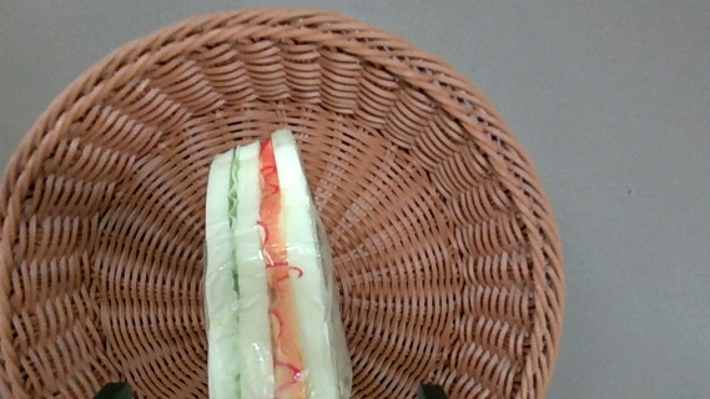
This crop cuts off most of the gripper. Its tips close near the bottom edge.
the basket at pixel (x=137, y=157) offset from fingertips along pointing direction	12 cm
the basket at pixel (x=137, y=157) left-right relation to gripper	left
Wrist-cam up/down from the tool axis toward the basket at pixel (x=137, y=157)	up
